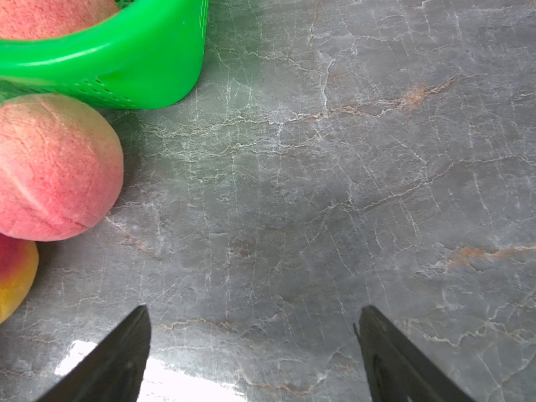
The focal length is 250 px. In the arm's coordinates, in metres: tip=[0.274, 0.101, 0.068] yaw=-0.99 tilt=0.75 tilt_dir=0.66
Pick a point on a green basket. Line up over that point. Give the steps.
Green basket: at (128, 63)
Going straight down, the gripper lands at: (259, 298)
Offset right in the image ≈ -0.047 m
Offset up in the image ≈ 0.089 m
Image right, in the arm's axes = (cos(yaw), sin(yaw)) = (cos(-0.99), sin(-0.99)) = (0.549, -0.836)
Image up, in the arm's axes = (-sin(yaw), cos(yaw)) = (0.836, 0.549)
Move = offset right × image right + offset up × image up = -0.047 × (0.549, -0.836) + 0.089 × (0.836, 0.549) = (0.049, 0.088) m
Goal = tip + move = (0.274, 0.101) + (0.049, 0.088) = (0.323, 0.189) m
Length of the move = √(0.049² + 0.088²) = 0.101 m
Lined up before moving (within 0.02 m)? 0.101 ≥ 0.02, so no
